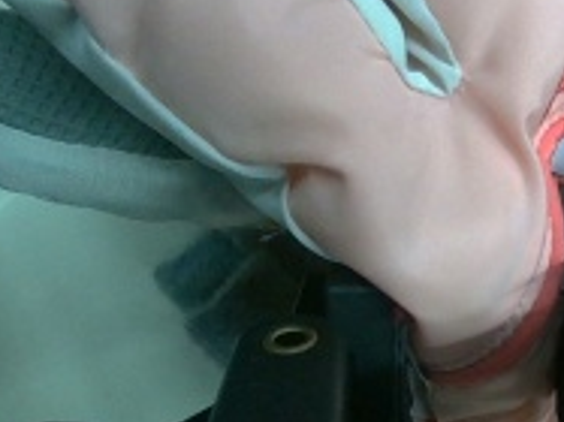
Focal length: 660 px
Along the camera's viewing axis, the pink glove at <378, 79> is 74 mm out.
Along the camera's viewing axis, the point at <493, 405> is 88 mm out.
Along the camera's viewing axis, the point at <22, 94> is 96 mm out.
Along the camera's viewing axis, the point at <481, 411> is 90 mm out.
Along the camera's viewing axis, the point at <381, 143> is 75 mm out.
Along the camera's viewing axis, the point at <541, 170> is 78 mm out.
